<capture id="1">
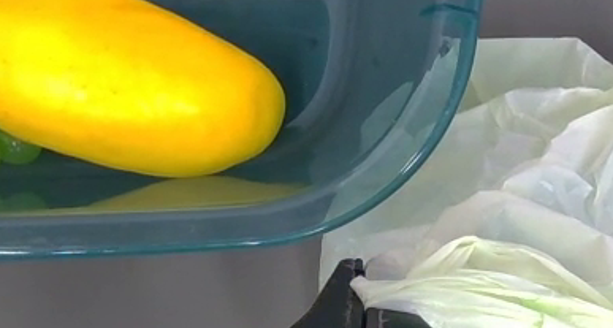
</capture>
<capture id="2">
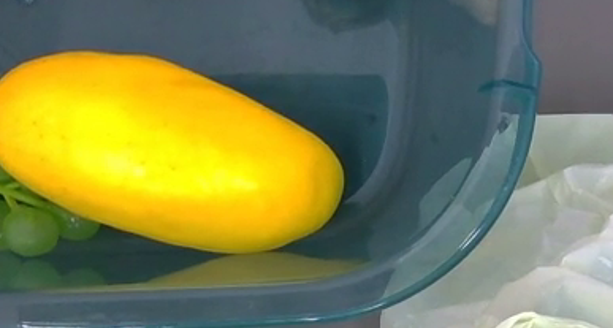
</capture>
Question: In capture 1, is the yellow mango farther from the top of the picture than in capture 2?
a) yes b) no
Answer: b

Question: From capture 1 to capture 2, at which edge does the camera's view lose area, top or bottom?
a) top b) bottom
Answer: b

